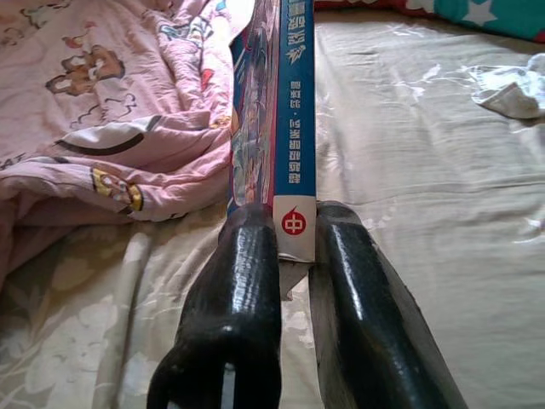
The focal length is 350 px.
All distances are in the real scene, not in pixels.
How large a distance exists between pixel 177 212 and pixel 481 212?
410 mm

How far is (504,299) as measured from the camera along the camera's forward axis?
36.8 cm

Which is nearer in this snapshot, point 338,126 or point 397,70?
point 338,126

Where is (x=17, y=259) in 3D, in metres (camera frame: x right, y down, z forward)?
(-0.312, 0.073, 0.421)

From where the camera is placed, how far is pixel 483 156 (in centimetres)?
52.7

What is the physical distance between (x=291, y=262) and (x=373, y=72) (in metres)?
0.719

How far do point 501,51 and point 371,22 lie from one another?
30.2 centimetres

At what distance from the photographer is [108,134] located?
1.538 ft

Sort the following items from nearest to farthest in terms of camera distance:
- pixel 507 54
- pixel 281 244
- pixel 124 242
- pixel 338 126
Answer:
pixel 281 244, pixel 124 242, pixel 338 126, pixel 507 54

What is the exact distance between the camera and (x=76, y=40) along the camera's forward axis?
0.880 metres

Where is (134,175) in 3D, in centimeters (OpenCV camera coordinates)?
(-18.1, -3.3, 45.8)

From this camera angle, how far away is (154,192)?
1.489 ft

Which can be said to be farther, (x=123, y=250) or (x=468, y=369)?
(x=123, y=250)

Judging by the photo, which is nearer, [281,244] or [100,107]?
[281,244]

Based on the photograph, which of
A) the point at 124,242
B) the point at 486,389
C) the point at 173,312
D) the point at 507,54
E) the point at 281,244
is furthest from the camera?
the point at 507,54

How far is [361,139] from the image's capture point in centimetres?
57.0

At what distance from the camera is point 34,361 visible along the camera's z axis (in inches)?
14.05

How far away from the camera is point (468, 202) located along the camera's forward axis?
1.533ft

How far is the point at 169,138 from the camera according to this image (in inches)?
19.26

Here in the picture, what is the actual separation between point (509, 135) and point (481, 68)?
206 millimetres

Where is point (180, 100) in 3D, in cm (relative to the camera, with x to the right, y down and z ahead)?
(-16.6, -18.8, 63.6)

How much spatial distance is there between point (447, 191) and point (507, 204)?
0.076 meters

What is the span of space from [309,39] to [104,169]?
1.314 ft
